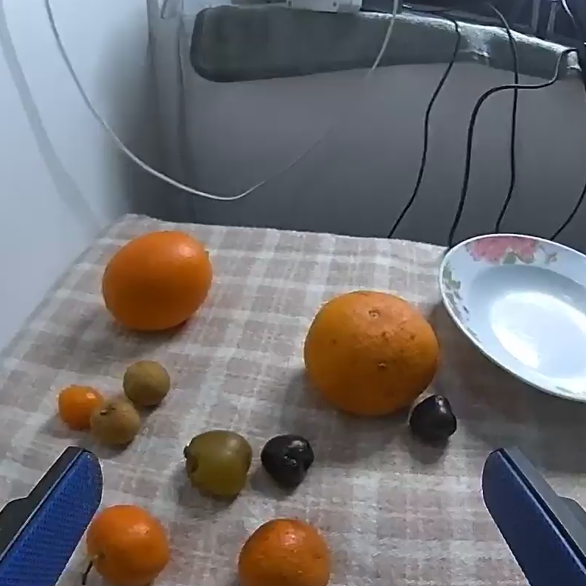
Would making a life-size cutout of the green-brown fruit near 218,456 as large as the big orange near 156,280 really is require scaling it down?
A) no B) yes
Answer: A) no
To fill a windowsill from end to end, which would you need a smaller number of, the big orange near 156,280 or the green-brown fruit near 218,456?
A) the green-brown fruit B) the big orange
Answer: B) the big orange
